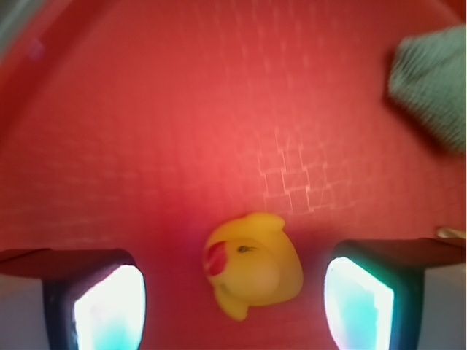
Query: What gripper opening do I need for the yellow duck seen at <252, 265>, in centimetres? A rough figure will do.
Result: Around 3 cm across.
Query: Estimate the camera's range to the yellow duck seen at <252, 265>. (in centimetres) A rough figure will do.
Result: I'd say 8 cm.
